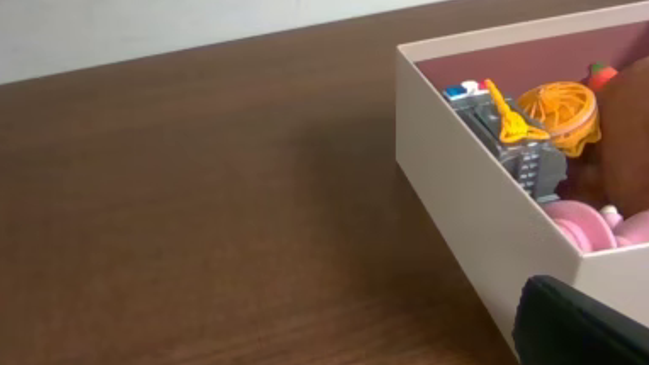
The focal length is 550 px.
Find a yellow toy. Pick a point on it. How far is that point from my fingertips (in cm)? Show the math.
Where the fingertips would meet: pixel (253, 308), depth ~ 9.5 cm
Yellow toy: pixel (556, 104), depth ~ 33.1 cm
Forward = object depth - fingertip depth = 33.1 - 9.5 = 23.6 cm
Right of the fingertips ~ 18.1 cm
Down from the fingertips ~ -3.9 cm
Straight-line distance = sqrt(forward**2 + right**2 + down**2) = sqrt(23.6**2 + 18.1**2 + (-3.9)**2) = 30.0 cm
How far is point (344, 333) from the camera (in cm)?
28.6
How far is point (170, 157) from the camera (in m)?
0.45
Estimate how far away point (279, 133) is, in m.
0.46
